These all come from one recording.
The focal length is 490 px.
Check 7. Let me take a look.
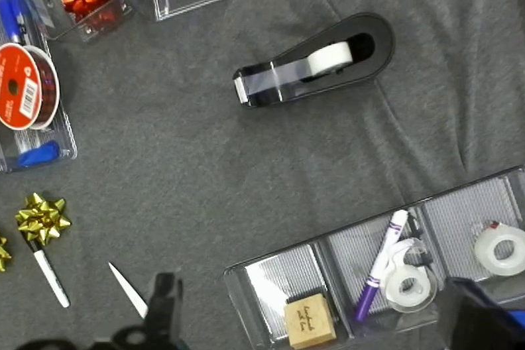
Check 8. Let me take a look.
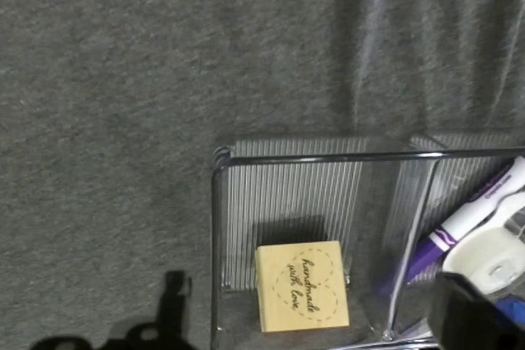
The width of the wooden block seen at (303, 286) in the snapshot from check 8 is 55 millimetres.
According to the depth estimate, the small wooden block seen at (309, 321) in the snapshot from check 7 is 565 millimetres from the camera.
